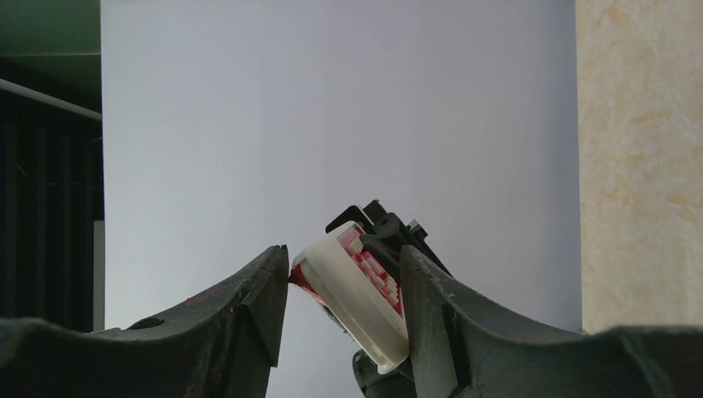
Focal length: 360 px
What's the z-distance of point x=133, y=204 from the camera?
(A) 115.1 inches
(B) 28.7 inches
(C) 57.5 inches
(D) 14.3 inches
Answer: B
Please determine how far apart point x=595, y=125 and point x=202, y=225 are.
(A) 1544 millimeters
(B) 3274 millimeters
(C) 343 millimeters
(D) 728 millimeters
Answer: D
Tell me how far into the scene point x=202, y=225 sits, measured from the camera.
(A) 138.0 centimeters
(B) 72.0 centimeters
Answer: B
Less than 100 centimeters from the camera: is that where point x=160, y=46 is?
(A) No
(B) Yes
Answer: B
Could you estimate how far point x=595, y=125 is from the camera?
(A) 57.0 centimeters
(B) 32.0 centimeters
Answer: A
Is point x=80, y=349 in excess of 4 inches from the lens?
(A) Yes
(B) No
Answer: B
